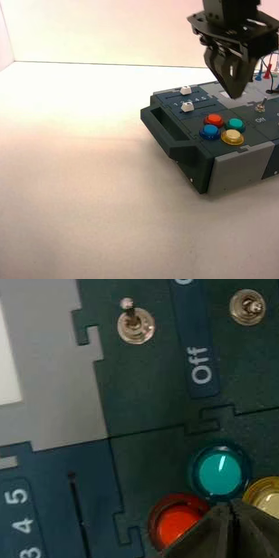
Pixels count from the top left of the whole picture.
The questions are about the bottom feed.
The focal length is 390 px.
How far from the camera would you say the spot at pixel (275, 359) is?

183 mm.

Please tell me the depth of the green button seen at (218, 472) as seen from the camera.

180 mm.

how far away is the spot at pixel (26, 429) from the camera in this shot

197 mm.

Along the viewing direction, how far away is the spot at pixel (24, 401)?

197 mm.

